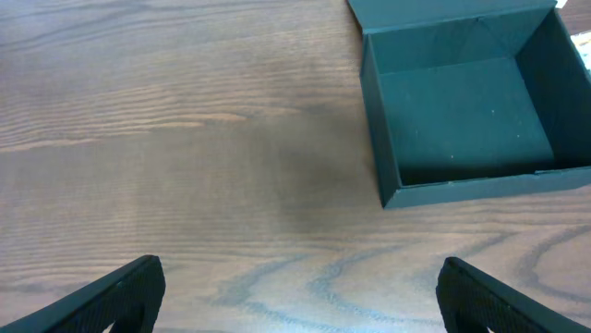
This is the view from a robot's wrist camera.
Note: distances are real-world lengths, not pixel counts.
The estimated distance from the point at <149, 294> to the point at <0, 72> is 628 millimetres.
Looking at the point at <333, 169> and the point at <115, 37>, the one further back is the point at <115, 37>.
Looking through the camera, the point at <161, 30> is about 474 millimetres away.
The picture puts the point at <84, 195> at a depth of 391 millimetres.
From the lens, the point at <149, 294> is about 88 millimetres away.
